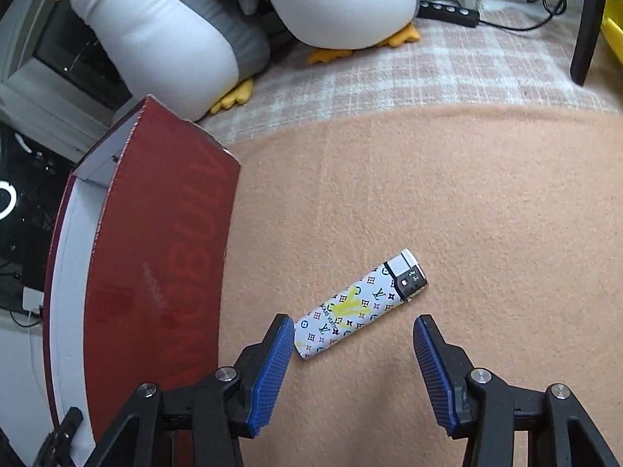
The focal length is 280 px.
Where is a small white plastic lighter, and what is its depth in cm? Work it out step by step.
Position in the image: (358, 307)
Endpoints: (346, 289), (369, 324)
Apparent span = √((369 - 346)² + (324 - 289)²) = 42 px
True span ≈ 2.2 cm
Depth = focal length × true span / apparent span = 280 × 2.2 / 42 = 14.7 cm
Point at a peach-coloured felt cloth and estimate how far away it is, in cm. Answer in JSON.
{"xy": [488, 205], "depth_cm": 14.4}
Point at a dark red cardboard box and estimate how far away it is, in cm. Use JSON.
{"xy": [160, 251], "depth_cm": 13.6}
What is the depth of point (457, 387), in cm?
7.0
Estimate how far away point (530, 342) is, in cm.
11.9
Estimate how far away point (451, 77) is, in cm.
17.3
